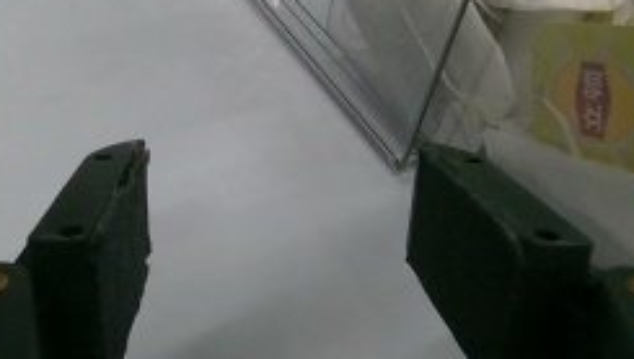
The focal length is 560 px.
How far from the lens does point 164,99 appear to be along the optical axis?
167mm

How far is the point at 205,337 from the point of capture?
0.402ft

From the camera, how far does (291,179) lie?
15.5cm

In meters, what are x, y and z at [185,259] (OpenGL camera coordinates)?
(-0.032, -0.019, -0.133)

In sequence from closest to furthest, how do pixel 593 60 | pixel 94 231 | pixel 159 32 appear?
pixel 94 231 → pixel 593 60 → pixel 159 32

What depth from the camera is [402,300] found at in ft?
0.448

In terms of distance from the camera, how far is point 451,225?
0.286ft

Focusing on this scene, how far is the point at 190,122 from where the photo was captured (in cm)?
16.2

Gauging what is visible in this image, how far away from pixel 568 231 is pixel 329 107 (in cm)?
10.9

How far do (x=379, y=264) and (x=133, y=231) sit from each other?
0.241ft

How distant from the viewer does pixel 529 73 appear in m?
0.124

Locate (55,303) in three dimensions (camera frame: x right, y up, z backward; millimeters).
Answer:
(-32, -15, -65)

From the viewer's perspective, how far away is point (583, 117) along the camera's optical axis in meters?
0.113

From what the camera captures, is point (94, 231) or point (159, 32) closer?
point (94, 231)

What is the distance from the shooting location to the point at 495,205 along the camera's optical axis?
0.258 ft

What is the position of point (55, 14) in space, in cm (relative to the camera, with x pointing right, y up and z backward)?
(-9.3, 5.9, -18.6)

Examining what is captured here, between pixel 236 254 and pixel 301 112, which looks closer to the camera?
pixel 236 254

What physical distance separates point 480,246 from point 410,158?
3.22 inches

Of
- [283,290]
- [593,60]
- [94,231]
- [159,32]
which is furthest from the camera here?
[159,32]

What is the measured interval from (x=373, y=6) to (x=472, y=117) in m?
0.042

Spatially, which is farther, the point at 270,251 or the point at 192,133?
the point at 192,133

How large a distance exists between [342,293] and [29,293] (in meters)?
0.086

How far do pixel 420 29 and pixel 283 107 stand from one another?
0.048 meters
